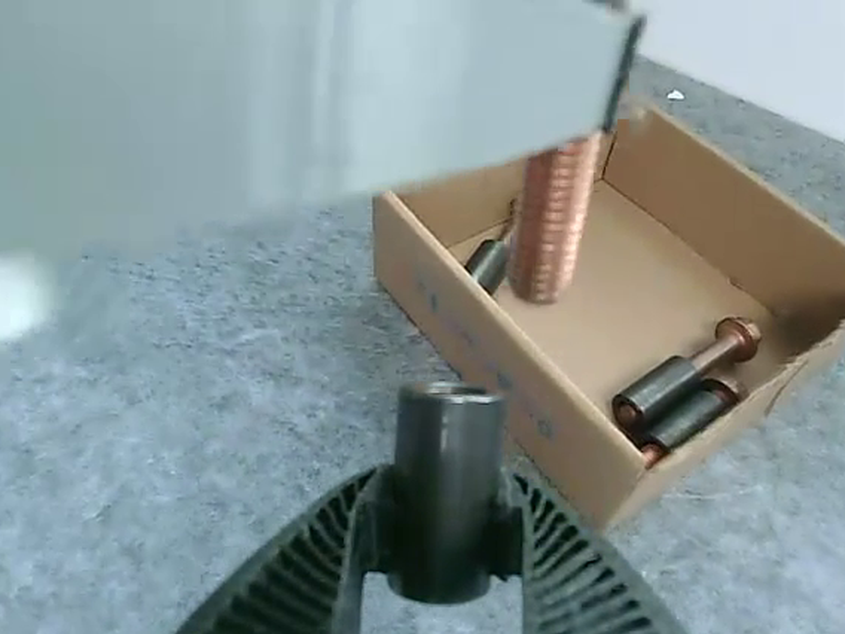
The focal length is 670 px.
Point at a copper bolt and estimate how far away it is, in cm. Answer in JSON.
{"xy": [735, 343], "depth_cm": 28.3}
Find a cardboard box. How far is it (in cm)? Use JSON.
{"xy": [692, 244], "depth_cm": 33.2}
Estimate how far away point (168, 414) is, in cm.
25.0
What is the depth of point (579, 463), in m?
0.223
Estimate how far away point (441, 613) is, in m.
0.217
